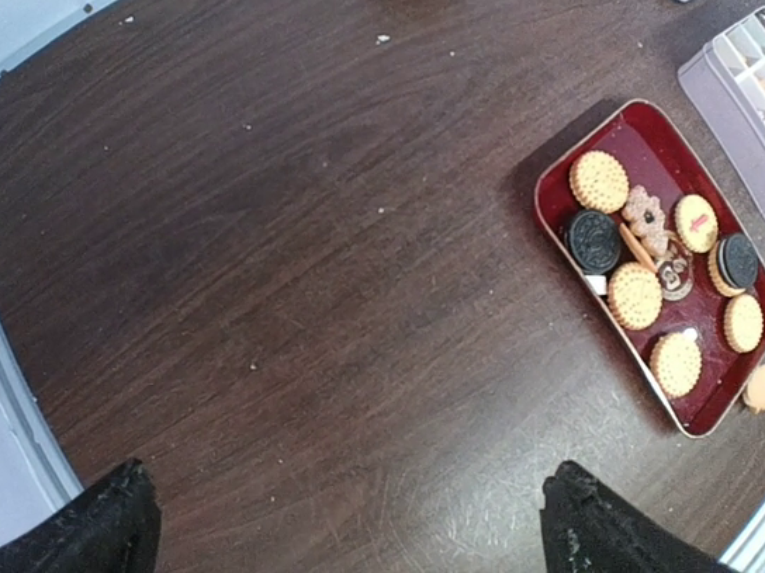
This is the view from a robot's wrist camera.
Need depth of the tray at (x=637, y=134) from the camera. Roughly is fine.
Relative to the camera, the tray at (x=637, y=134) sits at a depth of 0.33 m.

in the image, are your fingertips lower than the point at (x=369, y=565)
No.

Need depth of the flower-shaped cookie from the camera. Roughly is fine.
Relative to the camera, the flower-shaped cookie sits at a depth of 0.31 m.

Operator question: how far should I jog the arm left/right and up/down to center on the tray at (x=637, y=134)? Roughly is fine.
The gripper is lined up with the tray at (x=637, y=134) once it moves 0.24 m to the right and 0.04 m up.

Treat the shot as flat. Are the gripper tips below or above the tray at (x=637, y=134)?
In the shot, the gripper tips are below the tray at (x=637, y=134).

